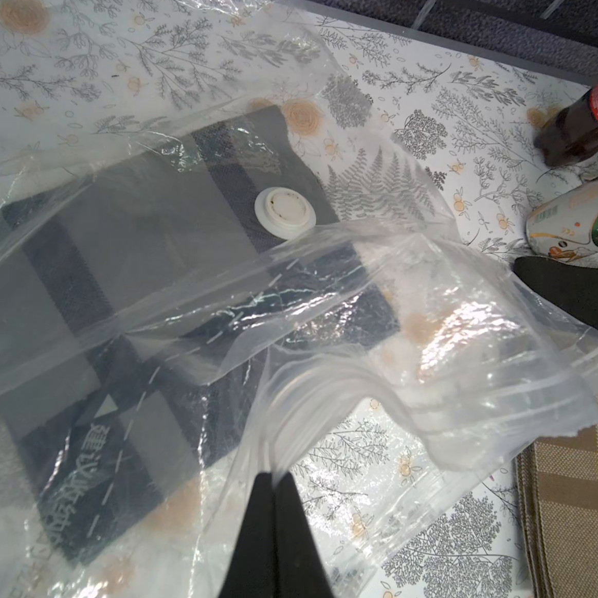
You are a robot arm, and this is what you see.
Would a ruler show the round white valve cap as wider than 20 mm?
Yes.
